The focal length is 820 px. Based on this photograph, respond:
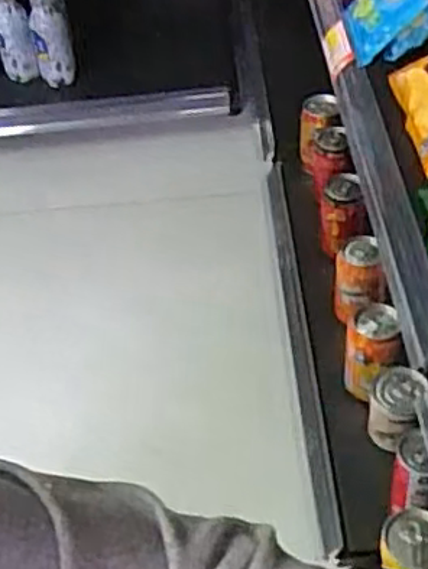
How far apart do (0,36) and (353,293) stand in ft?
2.67

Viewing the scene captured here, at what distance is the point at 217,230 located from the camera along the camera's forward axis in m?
1.37

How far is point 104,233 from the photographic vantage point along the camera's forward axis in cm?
141.5

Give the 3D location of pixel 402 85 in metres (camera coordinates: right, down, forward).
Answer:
(0.187, -0.197, 0.803)

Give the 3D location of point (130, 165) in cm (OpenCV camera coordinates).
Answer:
(-14.4, -20.7, 141.1)

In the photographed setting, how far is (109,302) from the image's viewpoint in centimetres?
143.0

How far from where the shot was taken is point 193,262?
1.39 m

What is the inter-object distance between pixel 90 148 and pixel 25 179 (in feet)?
0.43

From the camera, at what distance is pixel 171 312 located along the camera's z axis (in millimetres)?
1401

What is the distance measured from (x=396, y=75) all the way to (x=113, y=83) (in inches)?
28.76

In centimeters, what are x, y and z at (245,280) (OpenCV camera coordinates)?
(5.1, -0.7, 135.6)

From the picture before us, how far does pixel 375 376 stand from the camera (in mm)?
919

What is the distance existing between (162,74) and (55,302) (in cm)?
44.3

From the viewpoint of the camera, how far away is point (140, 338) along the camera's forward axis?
1.43 m

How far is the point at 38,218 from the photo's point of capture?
1.43m

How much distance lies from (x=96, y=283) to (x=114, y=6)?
0.47m

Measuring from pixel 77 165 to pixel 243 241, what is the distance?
0.33 metres

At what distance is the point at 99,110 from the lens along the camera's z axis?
139.9 centimetres
